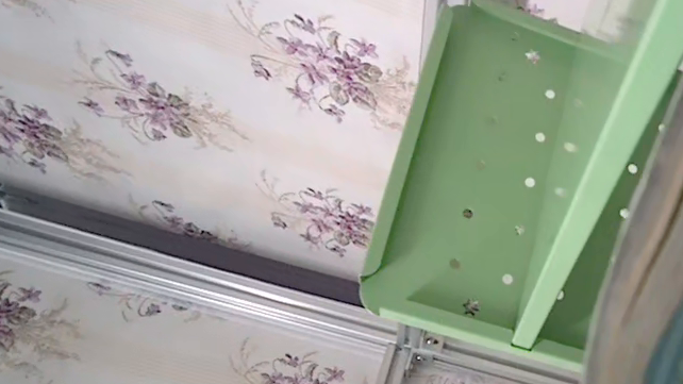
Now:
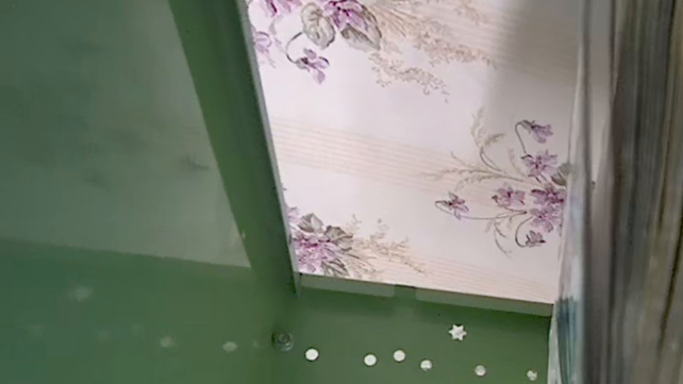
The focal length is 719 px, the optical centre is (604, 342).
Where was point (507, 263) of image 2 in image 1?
out of view
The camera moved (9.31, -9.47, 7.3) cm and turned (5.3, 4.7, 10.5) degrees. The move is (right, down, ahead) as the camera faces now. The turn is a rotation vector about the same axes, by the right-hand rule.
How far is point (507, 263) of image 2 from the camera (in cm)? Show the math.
Match in image 1: out of view, so can't triangulate
Depth by eye ≈ 60.6 cm
